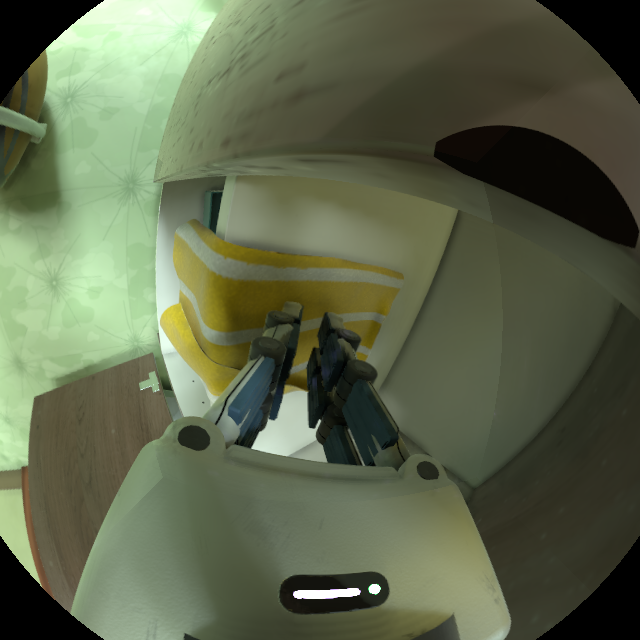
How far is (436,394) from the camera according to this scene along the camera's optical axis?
401mm

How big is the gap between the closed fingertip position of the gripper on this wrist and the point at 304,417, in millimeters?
201

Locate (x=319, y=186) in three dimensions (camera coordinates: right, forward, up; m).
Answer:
(0.000, 0.140, 0.090)

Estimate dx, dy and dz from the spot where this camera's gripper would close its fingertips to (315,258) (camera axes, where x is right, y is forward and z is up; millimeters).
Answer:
(7, 13, 64)

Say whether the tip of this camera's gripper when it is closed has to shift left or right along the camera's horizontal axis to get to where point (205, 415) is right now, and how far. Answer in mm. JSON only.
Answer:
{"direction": "left", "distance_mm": 23}

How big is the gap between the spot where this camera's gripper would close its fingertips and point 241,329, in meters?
0.048

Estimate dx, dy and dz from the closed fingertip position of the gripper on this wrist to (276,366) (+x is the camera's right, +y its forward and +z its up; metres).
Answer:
(-0.008, -0.056, 0.002)

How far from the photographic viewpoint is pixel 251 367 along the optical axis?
0.252 ft

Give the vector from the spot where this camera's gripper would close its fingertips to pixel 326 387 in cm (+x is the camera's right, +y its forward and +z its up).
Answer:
(1.3, -4.0, -1.2)

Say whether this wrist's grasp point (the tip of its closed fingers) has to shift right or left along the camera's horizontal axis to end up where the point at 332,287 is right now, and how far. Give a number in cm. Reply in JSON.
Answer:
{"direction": "right", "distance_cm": 2.0}

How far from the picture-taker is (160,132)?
0.945 ft

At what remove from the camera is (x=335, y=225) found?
16.8 centimetres

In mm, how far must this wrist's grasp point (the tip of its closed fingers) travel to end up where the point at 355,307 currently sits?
112

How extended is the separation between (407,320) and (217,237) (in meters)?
0.347

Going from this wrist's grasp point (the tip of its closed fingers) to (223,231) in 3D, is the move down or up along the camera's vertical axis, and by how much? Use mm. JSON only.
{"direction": "up", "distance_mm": 71}

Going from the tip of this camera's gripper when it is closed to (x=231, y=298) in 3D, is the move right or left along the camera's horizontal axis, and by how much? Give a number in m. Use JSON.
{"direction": "left", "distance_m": 0.044}

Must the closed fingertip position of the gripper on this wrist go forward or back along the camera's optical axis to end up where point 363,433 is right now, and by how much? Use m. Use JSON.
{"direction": "back", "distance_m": 0.070}

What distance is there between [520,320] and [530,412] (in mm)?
165

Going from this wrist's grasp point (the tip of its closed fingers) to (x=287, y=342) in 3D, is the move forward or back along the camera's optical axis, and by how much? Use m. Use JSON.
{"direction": "back", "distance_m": 0.033}

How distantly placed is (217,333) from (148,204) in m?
0.456
